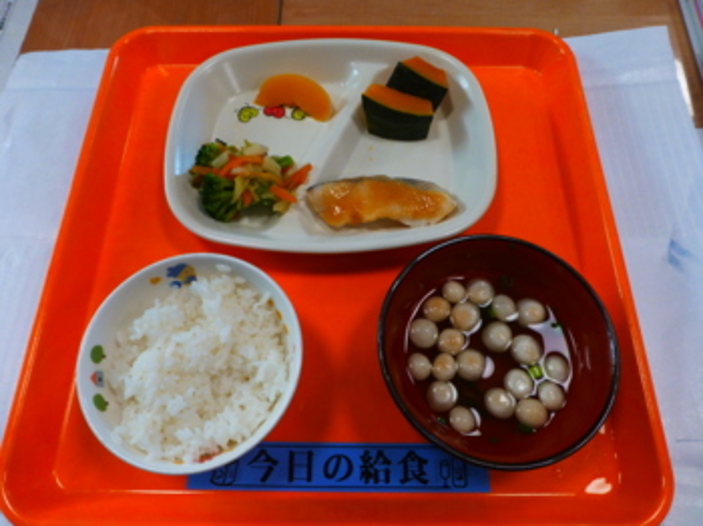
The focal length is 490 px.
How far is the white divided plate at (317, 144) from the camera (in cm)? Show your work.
Edges: (164, 148), (495, 148)
Real size ≈ 23.0 cm
Size in pixels = 495 - 164 = 331 px
Distance from the camera = focal length * real size / size in pixels = 490 * 23.0 / 331 = 34.0 cm
